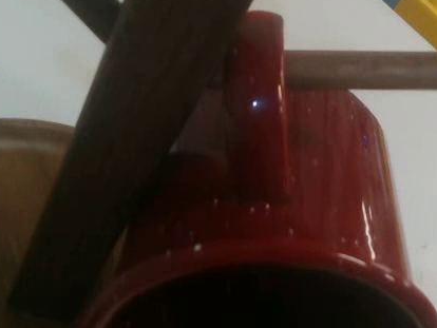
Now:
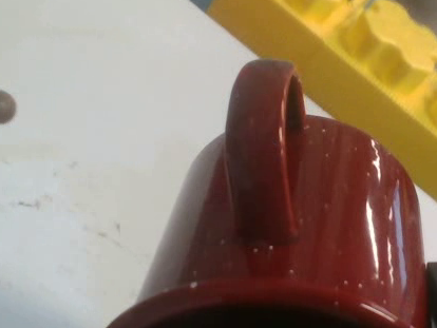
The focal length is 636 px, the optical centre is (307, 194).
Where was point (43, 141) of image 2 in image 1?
hidden
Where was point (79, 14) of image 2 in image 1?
[303, 19]
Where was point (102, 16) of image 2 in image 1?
[323, 23]
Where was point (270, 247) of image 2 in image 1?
moved
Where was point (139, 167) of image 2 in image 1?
hidden
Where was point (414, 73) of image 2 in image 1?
out of view
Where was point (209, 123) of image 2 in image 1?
[426, 137]
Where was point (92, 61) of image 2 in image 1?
hidden
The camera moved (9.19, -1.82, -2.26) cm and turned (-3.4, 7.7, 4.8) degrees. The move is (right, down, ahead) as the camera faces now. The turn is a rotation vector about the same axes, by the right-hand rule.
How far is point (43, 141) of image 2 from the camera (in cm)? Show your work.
Match in image 1: hidden, so can't triangulate
Estimated depth: about 38.9 cm
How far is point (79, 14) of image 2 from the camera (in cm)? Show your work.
Match in image 1: (303, 19)
Lens distortion: small
Corrected for the turn = (303, 19) rotated by (3.4, -7.7, -4.8) degrees = (199, -20)
Disparity in x = 199 - 79 = 120 px
Pixels from centre = 199 - 307 = -108 px
Depth = (focal length * move right - pixels from centre * move ahead) / disparity = (636 * 9.19 - (-108) * (-2.26)) / 120 = (5844.84 - 244.08) / 120 = 5600.76 / 120 = 46.7 cm
